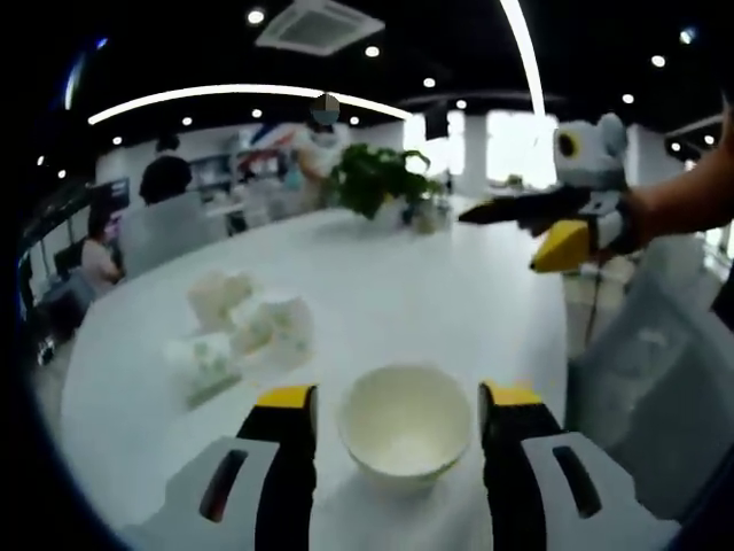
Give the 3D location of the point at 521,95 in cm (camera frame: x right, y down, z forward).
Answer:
(235.6, -336.7, 298.9)

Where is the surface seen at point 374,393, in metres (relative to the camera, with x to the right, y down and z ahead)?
(-0.009, 0.064, 0.132)

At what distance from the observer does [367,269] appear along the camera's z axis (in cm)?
52.8

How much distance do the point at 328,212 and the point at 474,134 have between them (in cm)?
488.7

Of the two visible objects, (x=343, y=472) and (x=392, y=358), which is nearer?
(x=343, y=472)

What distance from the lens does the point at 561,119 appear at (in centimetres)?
327.3

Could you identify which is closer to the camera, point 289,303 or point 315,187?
point 289,303

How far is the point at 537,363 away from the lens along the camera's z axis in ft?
0.827

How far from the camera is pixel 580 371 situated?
0.222 meters

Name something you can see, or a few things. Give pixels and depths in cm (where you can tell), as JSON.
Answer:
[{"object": "white cup", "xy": [404, 424]}, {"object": "potted plant", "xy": [373, 178], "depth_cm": 67.5}, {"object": "white table", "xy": [459, 287], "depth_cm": 43.9}]

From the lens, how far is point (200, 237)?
82.9 cm

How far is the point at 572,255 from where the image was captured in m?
0.116

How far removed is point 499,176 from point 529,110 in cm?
173.4

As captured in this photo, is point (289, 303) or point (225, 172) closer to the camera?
point (289, 303)

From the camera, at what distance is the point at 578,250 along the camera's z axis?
0.116 metres

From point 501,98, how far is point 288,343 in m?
5.266

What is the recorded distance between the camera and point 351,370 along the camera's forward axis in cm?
26.4

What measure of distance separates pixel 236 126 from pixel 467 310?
18.513 ft
